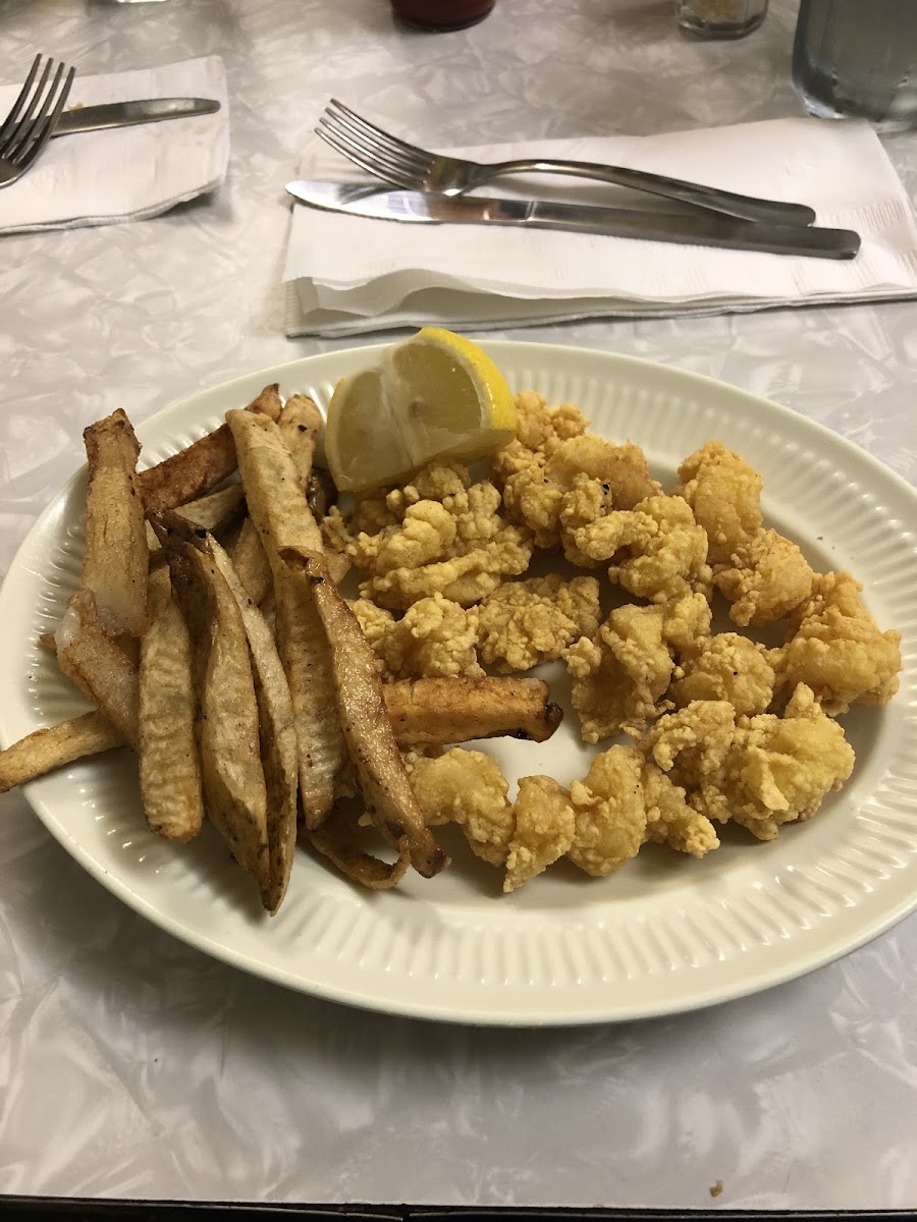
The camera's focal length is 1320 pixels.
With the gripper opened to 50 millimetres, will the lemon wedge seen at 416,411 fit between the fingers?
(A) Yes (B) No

A

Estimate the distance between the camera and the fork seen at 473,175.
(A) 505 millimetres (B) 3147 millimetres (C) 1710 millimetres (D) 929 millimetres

A

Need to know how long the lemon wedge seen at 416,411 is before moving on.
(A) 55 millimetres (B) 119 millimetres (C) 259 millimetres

A

